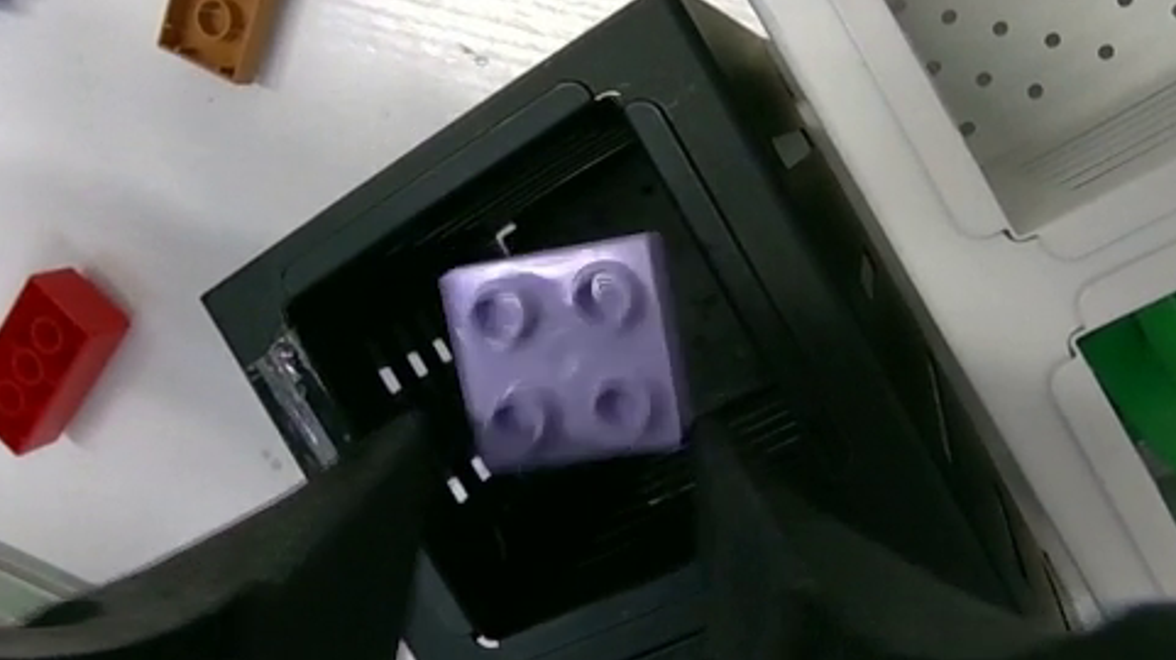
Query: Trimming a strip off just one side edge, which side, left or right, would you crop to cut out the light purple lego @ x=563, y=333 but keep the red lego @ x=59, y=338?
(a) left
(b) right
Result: (b) right
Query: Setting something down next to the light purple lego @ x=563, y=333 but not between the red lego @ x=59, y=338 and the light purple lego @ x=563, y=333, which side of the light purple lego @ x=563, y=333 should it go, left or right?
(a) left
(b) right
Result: (b) right
